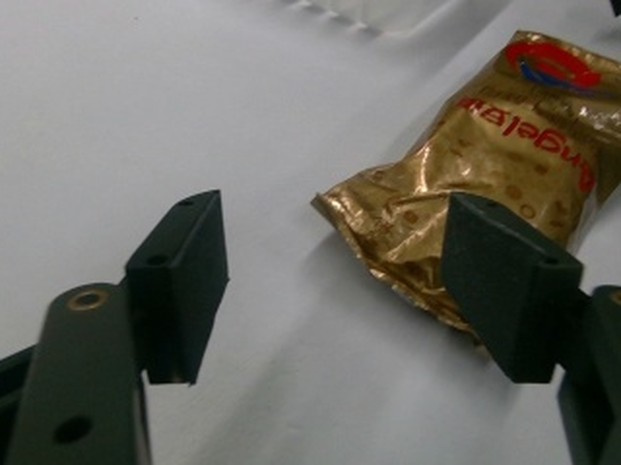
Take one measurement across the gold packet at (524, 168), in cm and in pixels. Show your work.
Real size ≈ 7.8 cm
Opposite edges: (460, 90), (579, 235)
Size in pixels = √((579 − 460)² + (235 − 90)²) = 188 px
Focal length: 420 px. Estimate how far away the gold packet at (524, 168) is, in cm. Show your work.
Distance from the camera = focal length × real size ÷ size in pixels = 420 × 7.8 ÷ 188 = 17.4 cm
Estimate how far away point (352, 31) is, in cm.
29.3
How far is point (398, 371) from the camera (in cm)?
14.6
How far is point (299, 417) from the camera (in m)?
0.135
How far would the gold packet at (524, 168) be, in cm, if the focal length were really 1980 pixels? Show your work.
Distance from the camera = focal length × real size ÷ size in pixels = 1980 × 7.8 ÷ 188 = 82.1 cm
